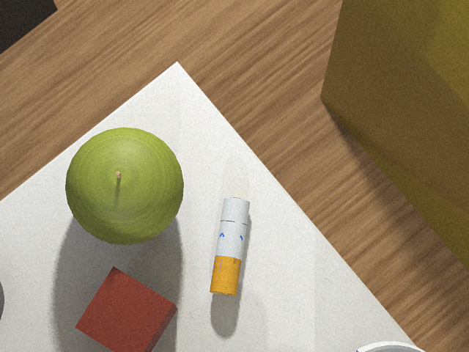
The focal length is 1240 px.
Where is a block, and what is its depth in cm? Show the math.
Position in the image: (126, 314)
Endpoints: (94, 296), (159, 337)
Span in the image = sqrt((159 - 94)**2 + (337 - 296)**2) = 77 px
Real span ~ 5.0 cm
Distance from the camera = focal length * real span / span in the image = 1240 * 5.0 / 77 = 80.5 cm
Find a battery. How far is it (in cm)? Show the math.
Position in the image: (229, 246)
Endpoints: (222, 295), (237, 197)
Span in the image = sqrt((237 - 222)**2 + (295 - 197)**2) = 99 px
Real span ~ 6.7 cm
Distance from the camera = focal length * real span / span in the image = 1240 * 6.7 / 99 = 83.9 cm
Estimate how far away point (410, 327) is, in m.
1.439
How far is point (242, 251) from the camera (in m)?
0.837
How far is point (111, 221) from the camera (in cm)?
79.1
